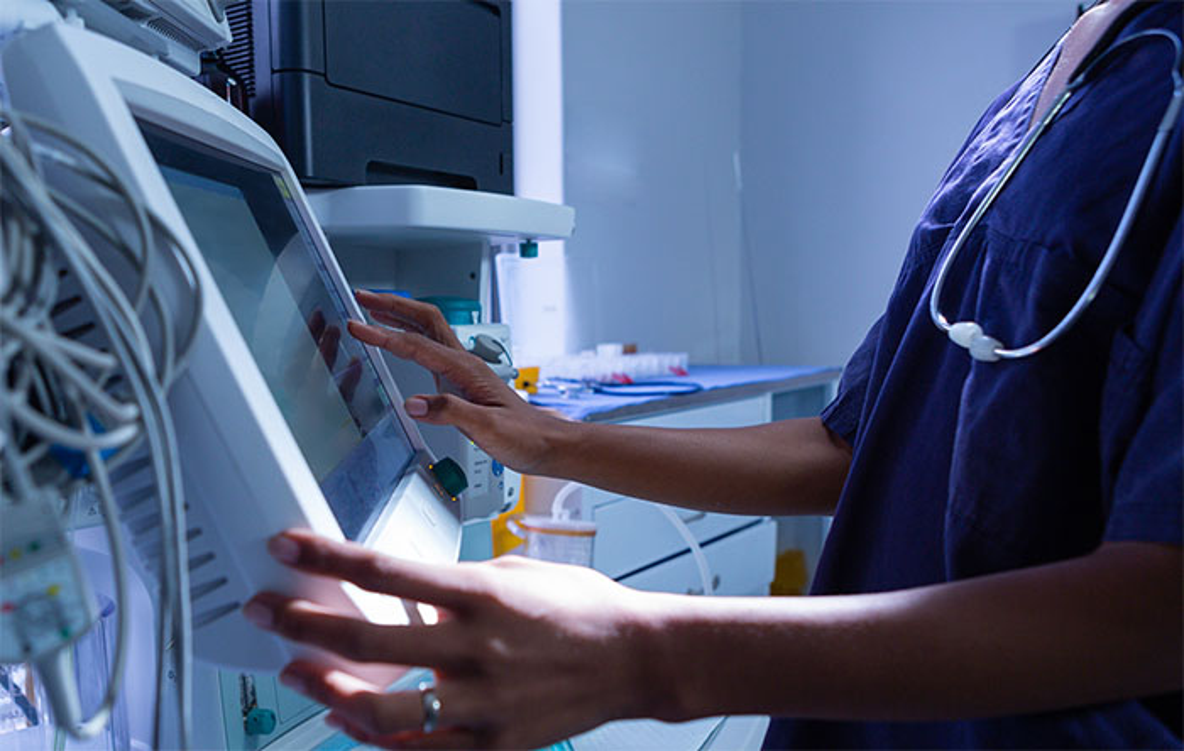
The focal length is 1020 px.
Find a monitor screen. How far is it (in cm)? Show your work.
Position in the image: (290, 322)
Endpoints: (151, 126), (384, 504)
Apparent size = √((384 - 151)² + (504 - 126)²) = 444 px
True size ≈ 25.3 cm
Depth = focal length × true size / apparent size = 1020 × 25.3 / 444 = 58.1 cm
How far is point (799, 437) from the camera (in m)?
0.754
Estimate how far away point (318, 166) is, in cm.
86.6
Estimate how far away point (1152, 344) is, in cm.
47.3
